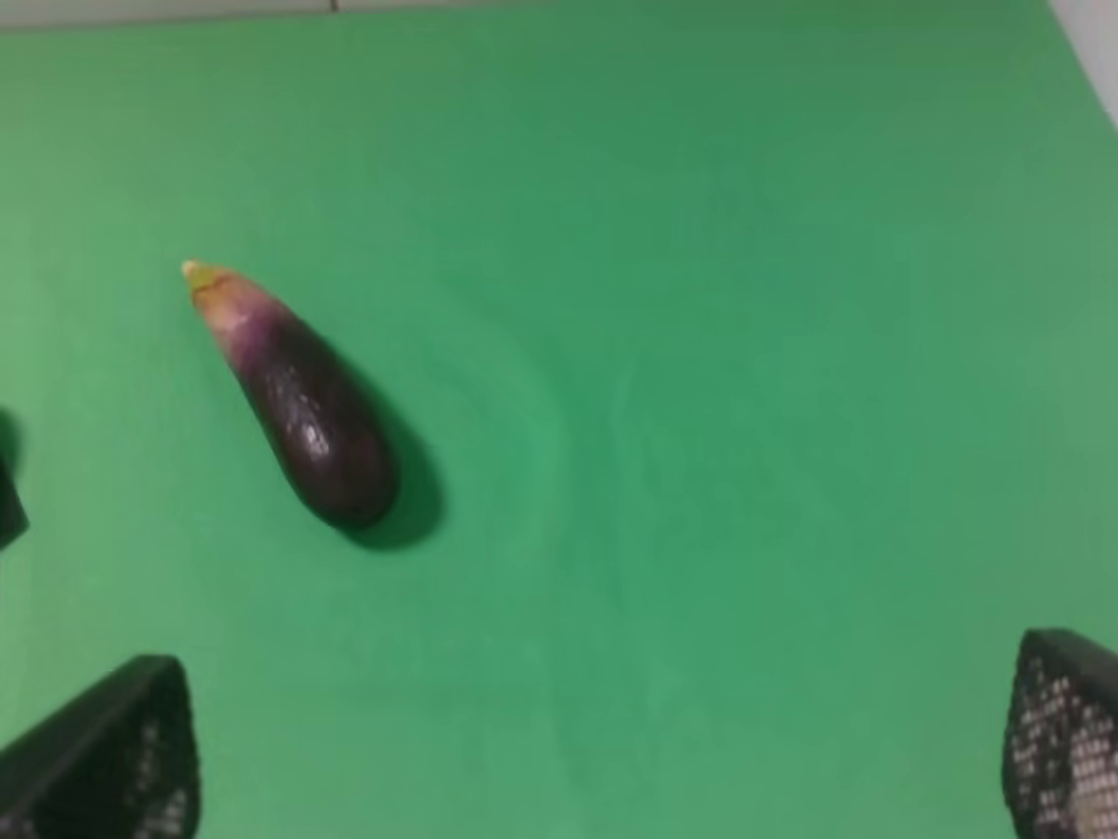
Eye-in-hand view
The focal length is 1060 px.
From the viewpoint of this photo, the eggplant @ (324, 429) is 40.7 cm away.
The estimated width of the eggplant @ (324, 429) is 3.8 cm.
